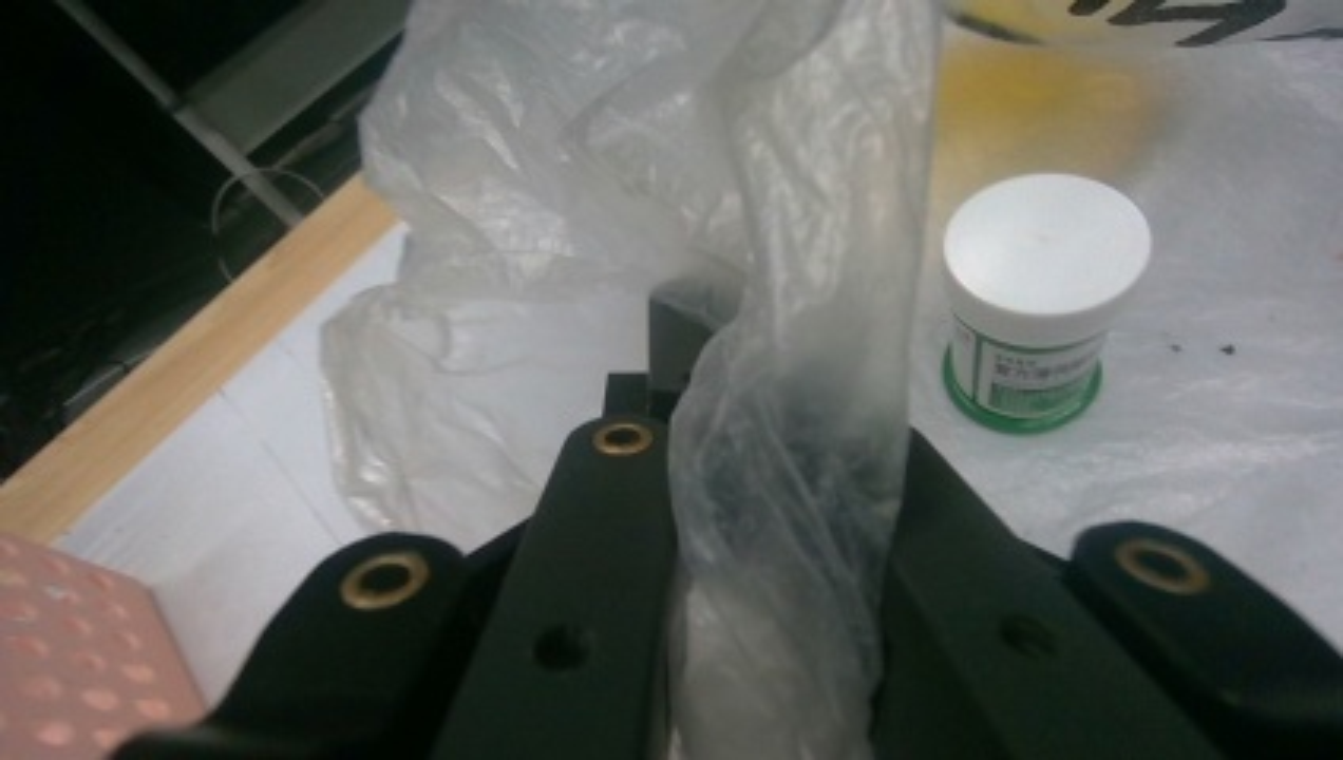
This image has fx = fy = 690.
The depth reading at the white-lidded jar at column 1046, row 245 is 0.145 m.
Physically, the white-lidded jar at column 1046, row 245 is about 0.064 m in length.
